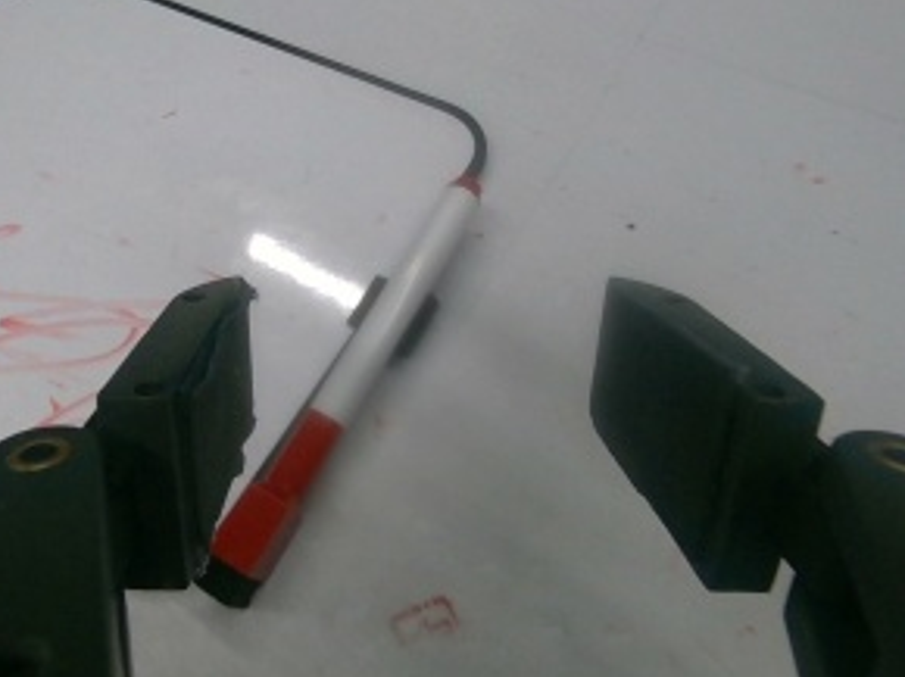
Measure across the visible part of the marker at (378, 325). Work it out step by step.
Actual size ≈ 12.1 cm
Edge pixels: (216, 598), (469, 175)
Size in pixels = sqrt((469 - 216)^2 + (598 - 175)^2) = 493 px
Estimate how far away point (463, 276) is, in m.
0.188
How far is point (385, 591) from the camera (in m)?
0.150
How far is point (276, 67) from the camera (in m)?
0.229
